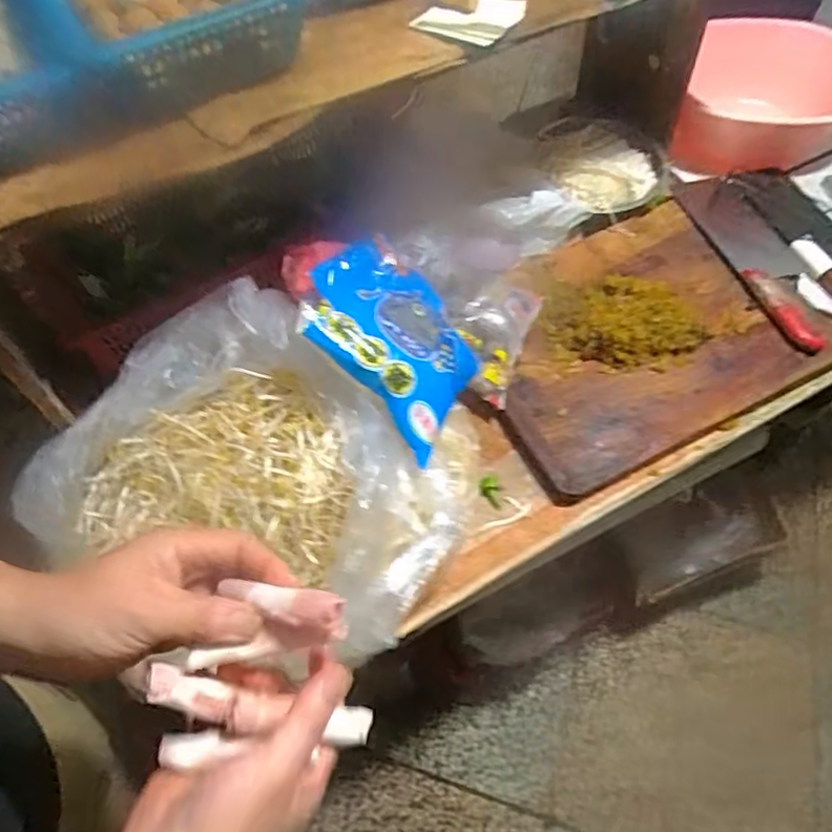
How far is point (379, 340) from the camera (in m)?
0.665
